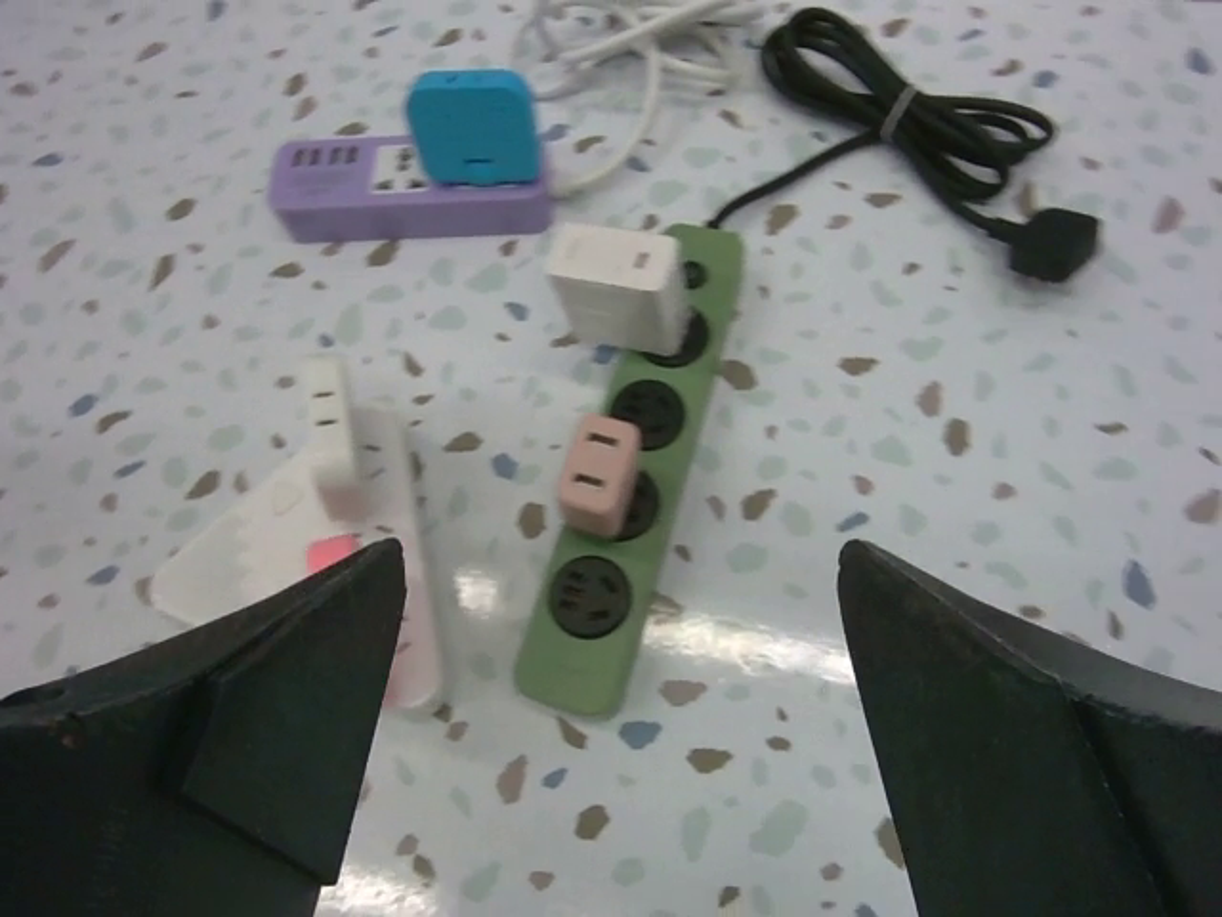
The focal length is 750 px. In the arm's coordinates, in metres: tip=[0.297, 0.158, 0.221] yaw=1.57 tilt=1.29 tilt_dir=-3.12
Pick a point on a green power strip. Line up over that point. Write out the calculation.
Green power strip: pixel (575, 669)
Going straight down, the gripper lands at: (664, 692)
Offset right in the picture ≈ -0.036 m
Offset up in the picture ≈ 0.006 m
Picture right, in the arm's axes = (cos(yaw), sin(yaw)) = (cos(1.57), sin(1.57)) = (0.001, 1.000)
Picture up, in the arm's axes = (-sin(yaw), cos(yaw)) = (-1.000, 0.001)
Move = offset right × picture right + offset up × picture up = -0.036 × (0.001, 1.000) + 0.006 × (-1.000, 0.001) = (-0.006, -0.036) m
Target = tip + move = (0.297, 0.158) + (-0.006, -0.036) = (0.291, 0.122) m
Distance to move = √((-0.006)² + (-0.036)²) = 0.036 m
Lined up before the move (within 0.02 m)? 0.036 ≥ 0.02, so no
